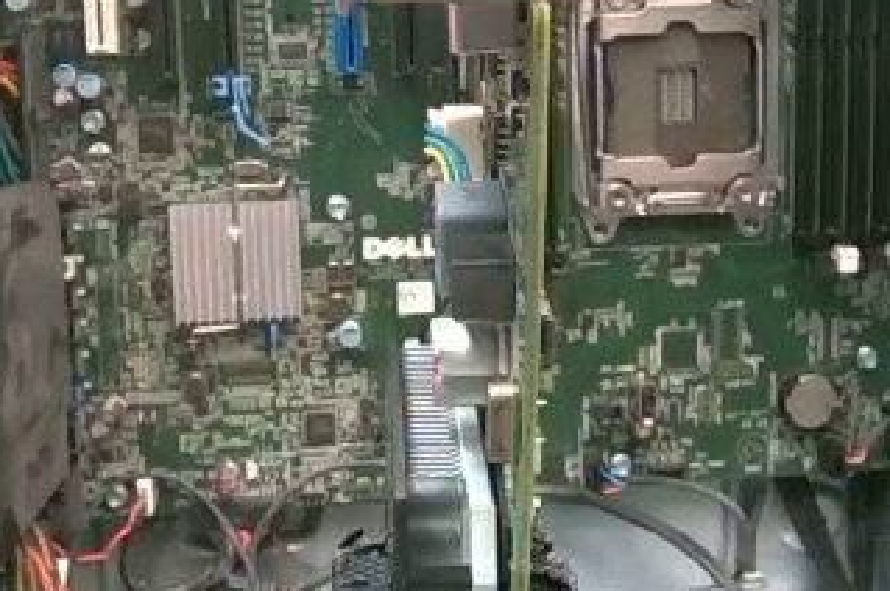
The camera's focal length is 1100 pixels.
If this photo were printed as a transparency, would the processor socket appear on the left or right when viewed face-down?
left

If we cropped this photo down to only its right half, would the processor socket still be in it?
yes

